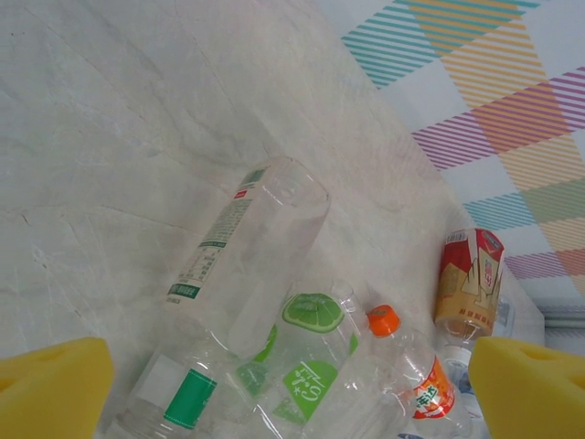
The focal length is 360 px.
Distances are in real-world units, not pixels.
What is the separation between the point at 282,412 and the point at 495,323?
0.376 meters

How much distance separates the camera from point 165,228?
9.76 inches

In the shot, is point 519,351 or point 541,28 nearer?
point 519,351

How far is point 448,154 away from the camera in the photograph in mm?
539

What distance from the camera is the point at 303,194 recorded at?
252 mm

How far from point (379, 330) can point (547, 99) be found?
1.128 ft

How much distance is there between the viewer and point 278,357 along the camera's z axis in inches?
9.07

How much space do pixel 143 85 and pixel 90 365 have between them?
8.75 inches

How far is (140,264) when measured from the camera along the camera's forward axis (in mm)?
232

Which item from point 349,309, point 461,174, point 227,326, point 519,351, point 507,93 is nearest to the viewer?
point 519,351

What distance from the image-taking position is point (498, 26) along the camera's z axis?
0.381 meters

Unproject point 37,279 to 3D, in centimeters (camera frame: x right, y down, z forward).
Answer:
(-13.7, 3.2, 19.4)

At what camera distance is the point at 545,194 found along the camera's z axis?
539 millimetres

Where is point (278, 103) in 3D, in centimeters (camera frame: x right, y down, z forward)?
(-0.9, -11.2, 34.3)

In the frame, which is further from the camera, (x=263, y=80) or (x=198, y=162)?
(x=263, y=80)

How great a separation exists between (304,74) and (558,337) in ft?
2.658

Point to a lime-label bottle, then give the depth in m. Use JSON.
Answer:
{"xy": [306, 366], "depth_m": 0.236}

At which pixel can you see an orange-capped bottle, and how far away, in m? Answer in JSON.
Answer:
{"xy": [416, 380], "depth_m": 0.343}

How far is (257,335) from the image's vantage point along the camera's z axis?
0.215m
